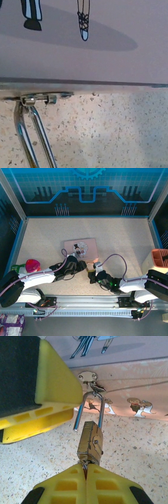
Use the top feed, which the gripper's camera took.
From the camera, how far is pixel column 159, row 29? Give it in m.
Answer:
0.131 meters.
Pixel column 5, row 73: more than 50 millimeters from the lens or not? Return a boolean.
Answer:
True
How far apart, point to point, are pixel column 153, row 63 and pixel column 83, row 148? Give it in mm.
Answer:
111 millimeters.
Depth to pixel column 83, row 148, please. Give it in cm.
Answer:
20.5 centimeters.
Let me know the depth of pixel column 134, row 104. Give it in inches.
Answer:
10.5 inches.
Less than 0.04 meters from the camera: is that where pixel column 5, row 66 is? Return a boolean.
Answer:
False
